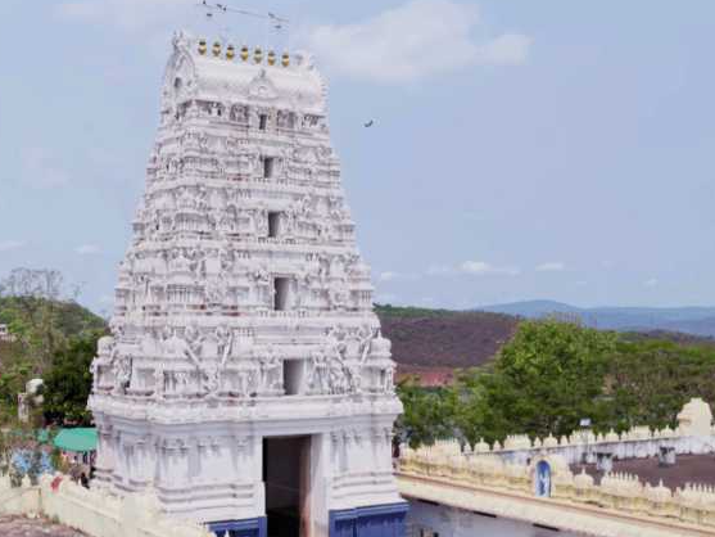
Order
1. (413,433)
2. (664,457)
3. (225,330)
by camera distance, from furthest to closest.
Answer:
(413,433) > (664,457) > (225,330)

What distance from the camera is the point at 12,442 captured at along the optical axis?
125 feet

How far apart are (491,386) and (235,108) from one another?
2580 centimetres

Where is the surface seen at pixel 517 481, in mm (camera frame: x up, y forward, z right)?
(-5981, 31520, 4499)

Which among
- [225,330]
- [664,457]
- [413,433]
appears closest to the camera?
[225,330]

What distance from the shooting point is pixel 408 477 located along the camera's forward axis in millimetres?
35271

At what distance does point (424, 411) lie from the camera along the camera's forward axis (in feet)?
168

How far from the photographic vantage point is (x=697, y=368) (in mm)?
57568

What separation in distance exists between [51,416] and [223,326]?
2877 centimetres

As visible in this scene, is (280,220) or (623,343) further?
(623,343)

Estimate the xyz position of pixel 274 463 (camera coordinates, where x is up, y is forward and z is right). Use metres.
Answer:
(-6.51, 36.97, -2.80)

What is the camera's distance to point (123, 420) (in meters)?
31.7

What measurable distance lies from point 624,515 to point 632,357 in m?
32.2

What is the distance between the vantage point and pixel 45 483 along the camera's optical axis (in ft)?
88.9

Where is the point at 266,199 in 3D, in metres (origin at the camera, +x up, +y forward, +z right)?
(2.04, 32.80, -2.71)

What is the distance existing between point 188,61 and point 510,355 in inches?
1244

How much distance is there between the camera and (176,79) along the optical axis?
33.7 m

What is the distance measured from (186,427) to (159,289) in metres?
4.16

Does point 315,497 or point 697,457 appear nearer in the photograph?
point 315,497

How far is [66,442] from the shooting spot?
4473 cm

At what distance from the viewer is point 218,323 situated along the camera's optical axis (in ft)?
102

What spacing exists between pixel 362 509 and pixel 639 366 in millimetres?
30039
